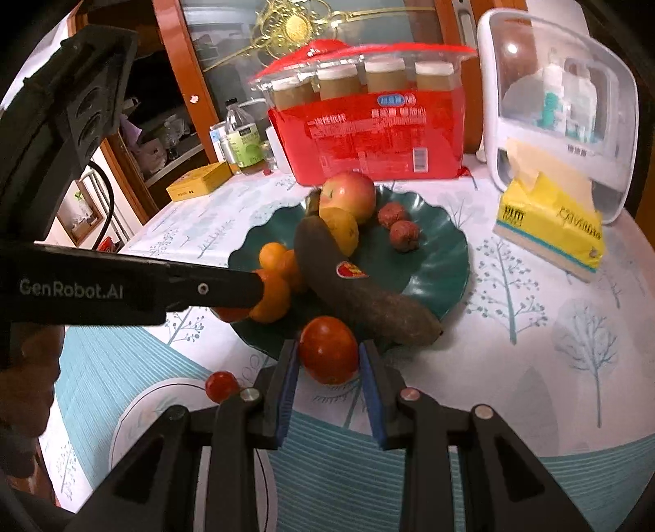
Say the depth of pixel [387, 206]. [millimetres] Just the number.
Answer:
260
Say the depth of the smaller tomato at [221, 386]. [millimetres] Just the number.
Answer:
164
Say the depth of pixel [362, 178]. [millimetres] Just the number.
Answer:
252
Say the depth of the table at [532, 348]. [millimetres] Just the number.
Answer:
144
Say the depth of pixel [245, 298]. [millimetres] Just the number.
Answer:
120
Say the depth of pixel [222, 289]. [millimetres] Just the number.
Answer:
104
